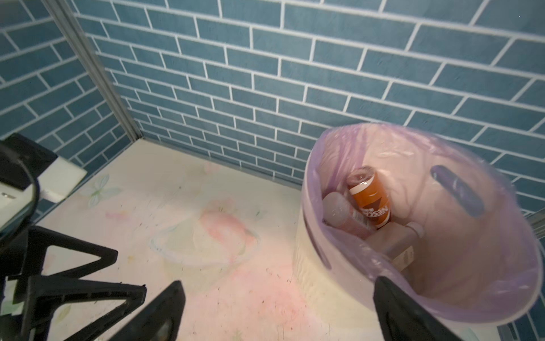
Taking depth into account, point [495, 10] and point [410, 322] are 407 millimetres apart.
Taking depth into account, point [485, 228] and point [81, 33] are 933 millimetres apart.
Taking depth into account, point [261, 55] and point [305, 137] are 210 millimetres apart.
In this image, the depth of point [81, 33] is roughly 503 millimetres.
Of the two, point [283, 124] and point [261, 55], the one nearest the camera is point [261, 55].
